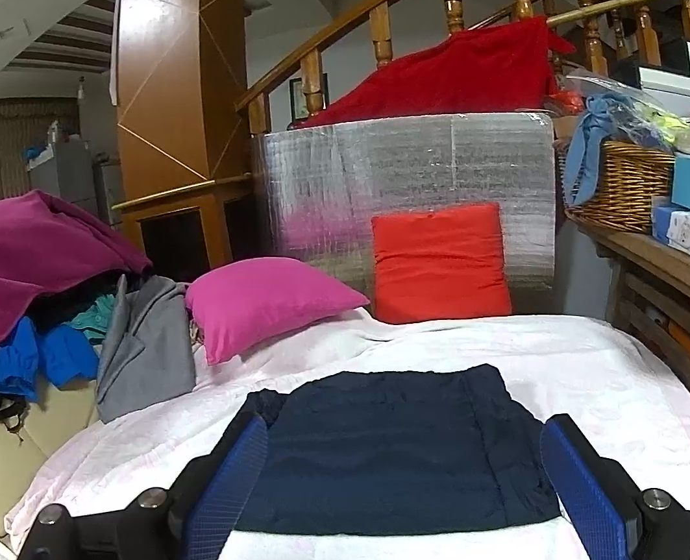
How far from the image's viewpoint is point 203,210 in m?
1.208

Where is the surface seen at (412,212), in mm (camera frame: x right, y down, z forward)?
(218, -223, 1287)

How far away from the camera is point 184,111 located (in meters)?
1.132

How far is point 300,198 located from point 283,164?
132 millimetres

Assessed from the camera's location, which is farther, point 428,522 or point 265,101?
point 265,101

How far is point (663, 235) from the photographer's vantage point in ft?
2.123

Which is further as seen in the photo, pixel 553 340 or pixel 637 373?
pixel 553 340

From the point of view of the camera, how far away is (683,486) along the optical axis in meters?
0.348

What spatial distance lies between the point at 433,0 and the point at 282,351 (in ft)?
13.931

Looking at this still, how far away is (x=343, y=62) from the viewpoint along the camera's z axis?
4179 mm

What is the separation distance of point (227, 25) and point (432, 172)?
3.098 ft

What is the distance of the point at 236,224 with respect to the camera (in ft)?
4.355

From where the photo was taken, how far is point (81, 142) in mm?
3842

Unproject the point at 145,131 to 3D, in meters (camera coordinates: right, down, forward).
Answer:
(-0.690, -0.506, 1.172)

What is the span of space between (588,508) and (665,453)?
1.933 ft

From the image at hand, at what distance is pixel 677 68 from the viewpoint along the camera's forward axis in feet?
3.146

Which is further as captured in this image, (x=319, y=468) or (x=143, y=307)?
(x=143, y=307)

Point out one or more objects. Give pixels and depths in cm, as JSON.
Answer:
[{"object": "navy garment", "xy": [400, 451], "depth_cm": 48.1}]
